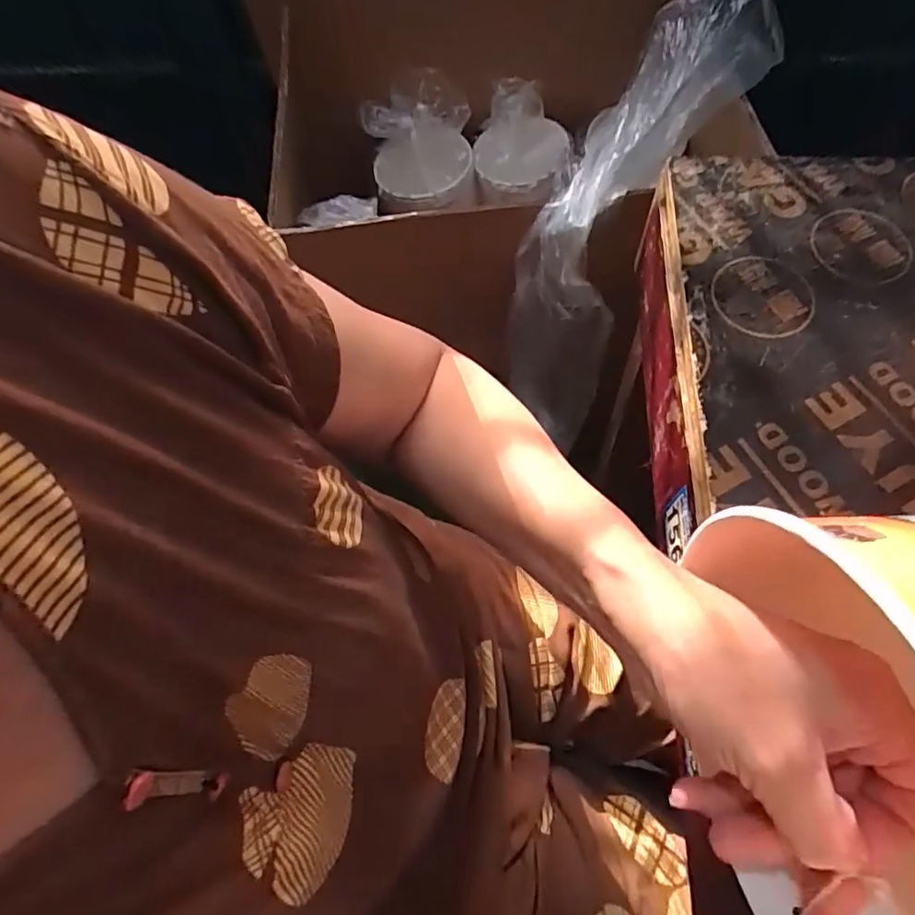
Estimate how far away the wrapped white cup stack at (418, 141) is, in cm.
87.1
